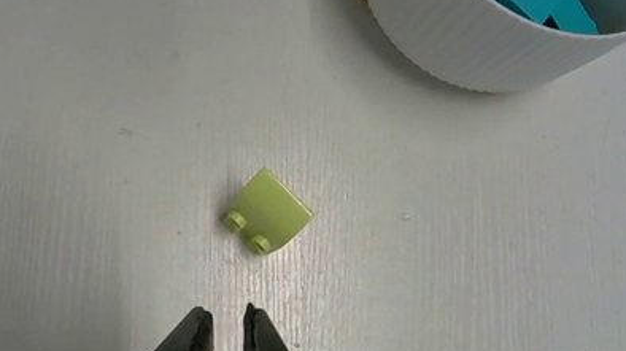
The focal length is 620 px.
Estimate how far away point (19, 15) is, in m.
0.312
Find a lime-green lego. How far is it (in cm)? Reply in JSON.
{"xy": [266, 213], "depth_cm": 28.0}
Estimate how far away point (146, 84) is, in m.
0.319
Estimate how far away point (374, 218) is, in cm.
33.1
